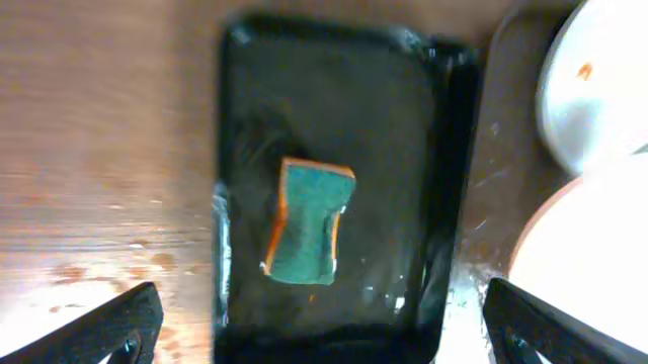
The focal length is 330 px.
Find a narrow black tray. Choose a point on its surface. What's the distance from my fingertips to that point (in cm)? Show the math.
Where the fingertips would meet: at (322, 298), depth ≈ 9.5 cm
Narrow black tray: at (360, 94), depth ≈ 26.9 cm
Forward = object depth - fingertip depth = 26.9 - 9.5 = 17.4 cm
Right of the fingertips ≈ 3.0 cm
Down from the fingertips ≈ -10.6 cm
Total distance = √(forward² + right² + down²) = √(17.4² + 3.0² + (-10.6)²) = 20.6 cm
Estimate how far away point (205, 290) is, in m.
0.277
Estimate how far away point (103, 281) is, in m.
0.260
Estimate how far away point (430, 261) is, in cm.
30.1
